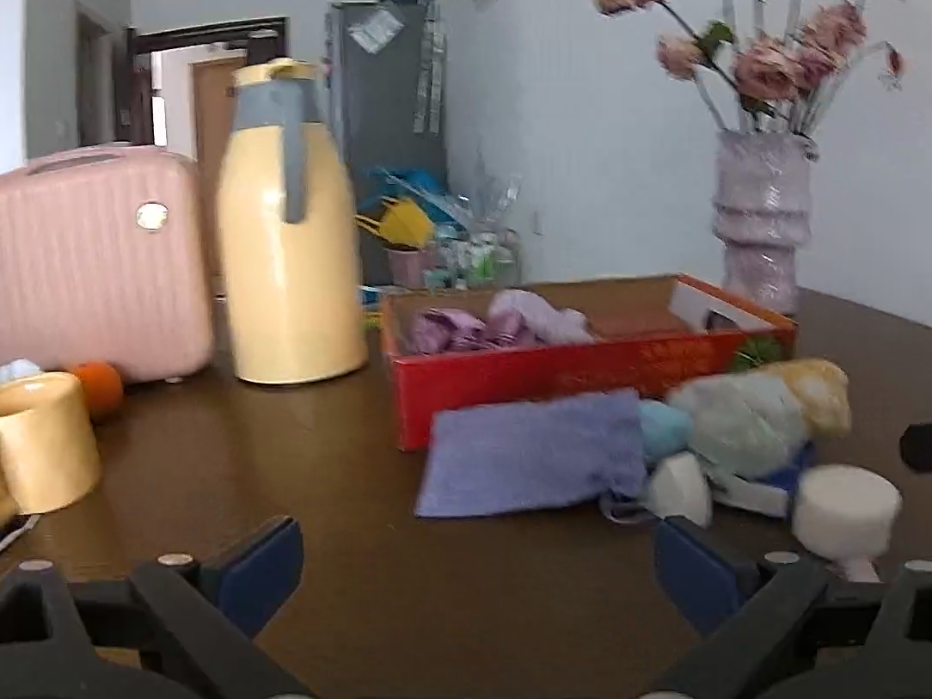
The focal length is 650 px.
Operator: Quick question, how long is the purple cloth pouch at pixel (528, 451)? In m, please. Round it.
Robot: Approximately 0.13 meters.
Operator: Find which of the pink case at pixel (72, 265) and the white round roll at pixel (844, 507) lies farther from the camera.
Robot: The pink case is further away.
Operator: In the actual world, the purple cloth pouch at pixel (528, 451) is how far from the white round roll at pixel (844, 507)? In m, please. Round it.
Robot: I'd say 0.18 meters.
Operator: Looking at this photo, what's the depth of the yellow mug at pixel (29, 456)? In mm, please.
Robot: Depth: 348 millimeters.
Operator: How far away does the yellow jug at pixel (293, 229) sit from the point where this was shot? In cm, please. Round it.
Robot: About 55 centimeters from the camera.
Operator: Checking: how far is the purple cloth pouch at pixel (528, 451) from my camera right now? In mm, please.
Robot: Somewhere near 375 millimeters.
